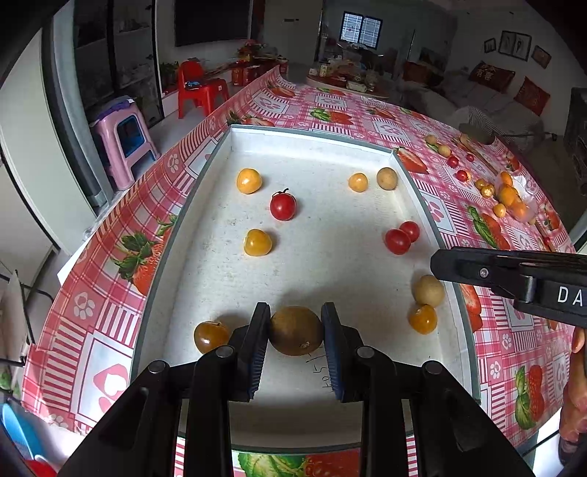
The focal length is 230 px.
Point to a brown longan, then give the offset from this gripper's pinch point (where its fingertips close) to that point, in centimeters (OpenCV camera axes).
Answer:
(295, 330), offset (0.0, 0.2, -2.9)

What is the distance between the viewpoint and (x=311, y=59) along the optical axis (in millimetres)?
3482

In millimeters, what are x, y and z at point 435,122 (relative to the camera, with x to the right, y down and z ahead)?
(441, -405, 529)

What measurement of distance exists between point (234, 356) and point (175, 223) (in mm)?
103

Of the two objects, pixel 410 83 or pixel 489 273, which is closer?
pixel 489 273

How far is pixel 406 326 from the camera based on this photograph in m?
0.150

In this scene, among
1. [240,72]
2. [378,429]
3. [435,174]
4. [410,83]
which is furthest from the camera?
[410,83]

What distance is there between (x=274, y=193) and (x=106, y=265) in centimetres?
16.3

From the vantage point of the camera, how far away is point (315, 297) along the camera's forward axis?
15.6 cm

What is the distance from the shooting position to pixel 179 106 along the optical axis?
1.519 meters

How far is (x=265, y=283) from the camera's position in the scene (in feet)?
0.517

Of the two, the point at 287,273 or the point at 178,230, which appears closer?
the point at 178,230

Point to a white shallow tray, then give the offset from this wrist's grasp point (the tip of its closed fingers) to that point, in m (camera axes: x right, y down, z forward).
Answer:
(418,208), offset (0.123, -0.077, 0.069)

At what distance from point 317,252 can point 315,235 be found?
0.058 ft

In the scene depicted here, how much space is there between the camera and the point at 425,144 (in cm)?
38.6

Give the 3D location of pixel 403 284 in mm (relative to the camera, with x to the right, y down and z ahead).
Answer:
(89, 28, 171)

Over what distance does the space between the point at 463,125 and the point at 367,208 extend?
1559mm

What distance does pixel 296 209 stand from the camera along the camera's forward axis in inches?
8.08

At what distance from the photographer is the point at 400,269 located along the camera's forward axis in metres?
0.180
